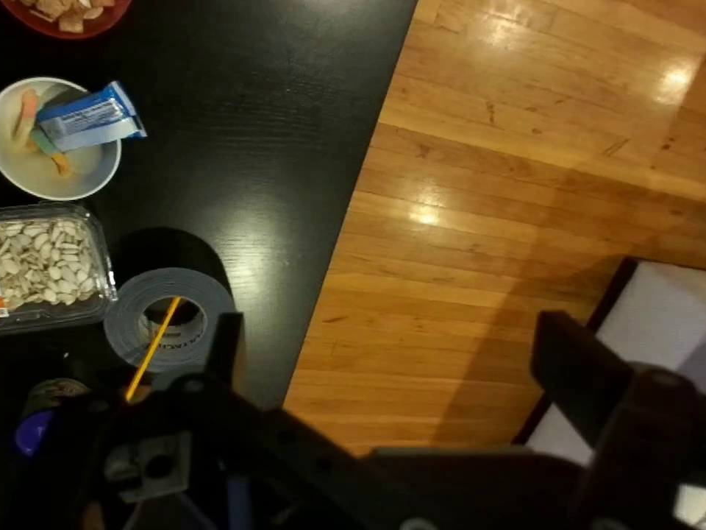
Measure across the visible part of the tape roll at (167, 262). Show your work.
Physical span ≈ 13.3 cm
Edge pixels: (118, 294), (233, 311)
Apparent span = sqrt((233 - 118)^2 + (311 - 294)^2) = 116 px
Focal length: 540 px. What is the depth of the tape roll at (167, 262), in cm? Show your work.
Depth = focal length * physical span / apparent span = 540 * 13.3 / 116 = 61.9 cm
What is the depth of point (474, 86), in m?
1.417
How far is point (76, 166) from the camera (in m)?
0.545
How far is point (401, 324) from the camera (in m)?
1.790
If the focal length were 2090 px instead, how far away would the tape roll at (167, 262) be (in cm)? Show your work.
Depth = focal length * physical span / apparent span = 2090 * 13.3 / 116 = 239.6 cm
